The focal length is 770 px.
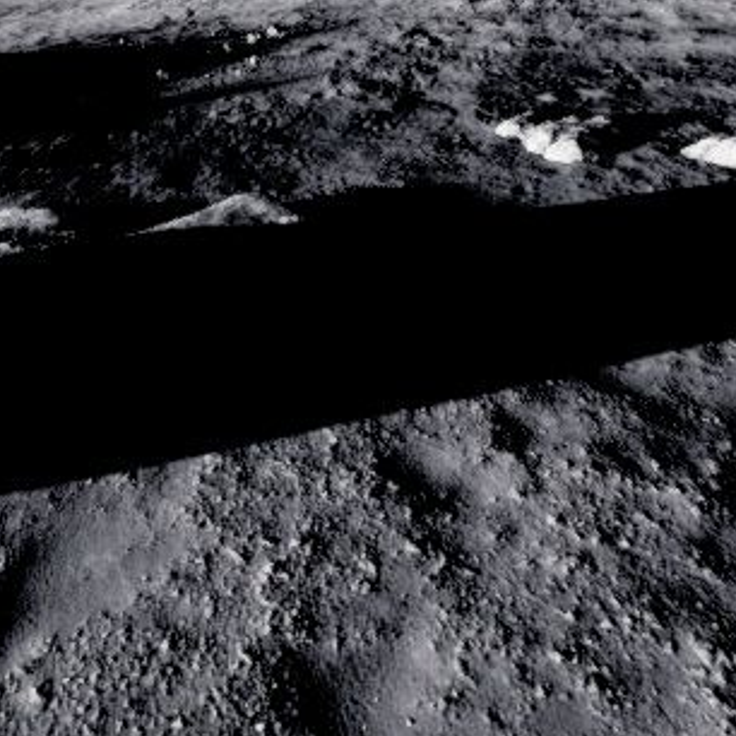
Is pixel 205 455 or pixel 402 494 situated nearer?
pixel 402 494

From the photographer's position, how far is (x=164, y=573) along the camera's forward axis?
216 inches

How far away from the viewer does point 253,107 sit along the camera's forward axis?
18.4m

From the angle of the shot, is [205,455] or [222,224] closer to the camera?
[205,455]

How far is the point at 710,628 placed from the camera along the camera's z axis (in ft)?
15.2

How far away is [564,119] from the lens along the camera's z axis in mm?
13666

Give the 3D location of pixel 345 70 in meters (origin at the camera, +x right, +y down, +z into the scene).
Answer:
(-0.59, -7.38, 20.56)

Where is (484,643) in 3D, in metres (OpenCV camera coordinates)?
(0.74, 1.75, 4.70)

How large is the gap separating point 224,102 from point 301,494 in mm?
15084

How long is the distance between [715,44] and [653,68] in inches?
83.8

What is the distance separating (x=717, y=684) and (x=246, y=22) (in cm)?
3408

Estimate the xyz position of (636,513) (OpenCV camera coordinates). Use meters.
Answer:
(1.96, 1.09, 5.56)

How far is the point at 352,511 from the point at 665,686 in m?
2.53

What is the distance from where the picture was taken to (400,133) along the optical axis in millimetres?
15143

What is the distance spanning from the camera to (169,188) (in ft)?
44.4

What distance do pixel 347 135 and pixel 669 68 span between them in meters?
6.88

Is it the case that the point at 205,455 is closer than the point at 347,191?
Yes

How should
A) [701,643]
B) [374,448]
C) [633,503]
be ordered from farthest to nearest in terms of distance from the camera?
1. [374,448]
2. [633,503]
3. [701,643]

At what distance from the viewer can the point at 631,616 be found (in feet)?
15.7

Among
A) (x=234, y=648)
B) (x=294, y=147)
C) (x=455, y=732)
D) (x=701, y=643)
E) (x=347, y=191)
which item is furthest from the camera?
(x=294, y=147)

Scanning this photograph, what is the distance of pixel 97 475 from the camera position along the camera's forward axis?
6.58 meters

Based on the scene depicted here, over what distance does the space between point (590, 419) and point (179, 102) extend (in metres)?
16.0

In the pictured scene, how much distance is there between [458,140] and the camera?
14.1m
